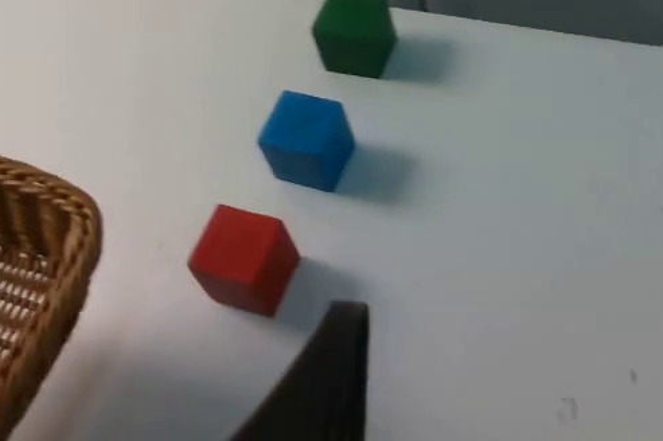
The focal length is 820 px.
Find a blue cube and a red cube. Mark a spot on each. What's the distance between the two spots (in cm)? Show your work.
Blue cube: at (304, 139), depth ≈ 58.5 cm
Red cube: at (245, 258), depth ≈ 53.5 cm
Offset across the image ≈ 8.5 cm
Depth offset = 58.5 − 53.5 = 5.0 cm
Straight-line distance = √(offset across the image² + depth offset²) = √(8.5² + 5.0²) = 9.9 cm
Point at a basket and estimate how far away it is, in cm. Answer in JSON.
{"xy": [35, 225], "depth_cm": 55.5}
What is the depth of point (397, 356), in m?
0.53
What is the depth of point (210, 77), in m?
0.71
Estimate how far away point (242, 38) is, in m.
0.74
